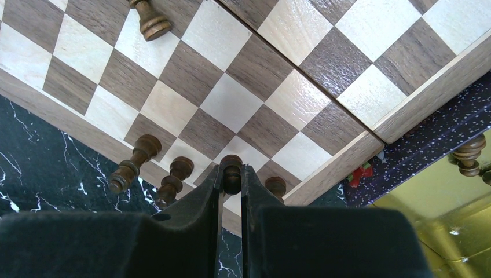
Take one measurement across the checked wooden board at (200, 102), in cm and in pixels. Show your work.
Actual size ≈ 28.2 cm
Edge pixels: (15, 102), (444, 102)
Size in pixels = 444 − 15 = 429 px
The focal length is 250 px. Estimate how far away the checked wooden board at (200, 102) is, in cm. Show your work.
Distance = focal length × actual size / size in pixels = 250 × 28.2 / 429 = 16.4 cm
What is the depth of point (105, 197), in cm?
25.6
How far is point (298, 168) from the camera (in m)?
0.18
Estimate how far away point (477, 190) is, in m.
0.20
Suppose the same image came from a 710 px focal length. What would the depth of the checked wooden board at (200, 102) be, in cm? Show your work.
Distance = focal length × actual size / size in pixels = 710 × 28.2 / 429 = 46.7 cm
